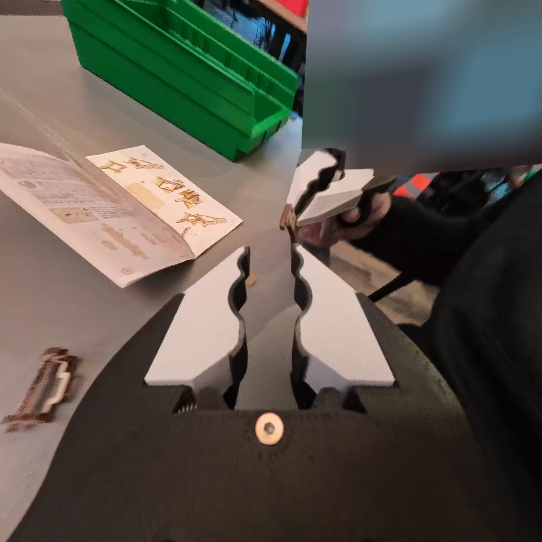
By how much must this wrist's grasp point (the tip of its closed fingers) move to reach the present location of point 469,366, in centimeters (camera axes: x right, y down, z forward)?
(15.3, 8.9, 2.4)

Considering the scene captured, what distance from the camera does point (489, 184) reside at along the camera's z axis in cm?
228.9

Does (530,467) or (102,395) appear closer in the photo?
(102,395)

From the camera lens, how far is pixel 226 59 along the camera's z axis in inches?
16.83

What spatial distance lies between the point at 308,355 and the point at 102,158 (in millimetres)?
310

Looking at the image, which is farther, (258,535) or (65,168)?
(65,168)

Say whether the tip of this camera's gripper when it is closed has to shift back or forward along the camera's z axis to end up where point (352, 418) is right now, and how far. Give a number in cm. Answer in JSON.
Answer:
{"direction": "back", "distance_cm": 10.1}

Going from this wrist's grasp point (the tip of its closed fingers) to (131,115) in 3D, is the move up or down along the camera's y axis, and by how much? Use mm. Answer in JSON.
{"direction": "up", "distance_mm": 203}

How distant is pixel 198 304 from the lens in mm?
88

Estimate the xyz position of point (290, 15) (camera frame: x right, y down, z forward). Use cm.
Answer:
(10.1, -133.0, 118.4)

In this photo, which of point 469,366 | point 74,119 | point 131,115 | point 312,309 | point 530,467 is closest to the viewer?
point 312,309

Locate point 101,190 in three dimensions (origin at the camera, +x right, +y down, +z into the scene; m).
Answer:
(-0.162, -0.077, 0.218)

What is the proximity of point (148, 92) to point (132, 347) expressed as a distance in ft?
1.319

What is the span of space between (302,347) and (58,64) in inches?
19.78

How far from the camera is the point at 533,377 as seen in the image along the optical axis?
0.143 meters

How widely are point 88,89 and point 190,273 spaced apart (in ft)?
1.054

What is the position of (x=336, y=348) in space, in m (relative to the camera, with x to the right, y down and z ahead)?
(0.020, 0.024, 0.071)

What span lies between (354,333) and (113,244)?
0.584ft

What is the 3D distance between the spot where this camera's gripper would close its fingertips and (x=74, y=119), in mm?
311

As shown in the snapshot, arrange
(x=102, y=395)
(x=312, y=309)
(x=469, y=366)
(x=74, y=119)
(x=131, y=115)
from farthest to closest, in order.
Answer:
(x=131, y=115)
(x=74, y=119)
(x=469, y=366)
(x=312, y=309)
(x=102, y=395)

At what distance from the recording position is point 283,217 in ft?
0.471

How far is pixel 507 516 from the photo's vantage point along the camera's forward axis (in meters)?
0.129

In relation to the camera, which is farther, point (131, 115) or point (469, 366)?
point (131, 115)

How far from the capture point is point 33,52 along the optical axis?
1.017ft

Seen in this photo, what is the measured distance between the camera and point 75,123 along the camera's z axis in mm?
269

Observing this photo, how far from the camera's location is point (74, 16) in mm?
291

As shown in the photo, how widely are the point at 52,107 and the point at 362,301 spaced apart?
0.401 metres
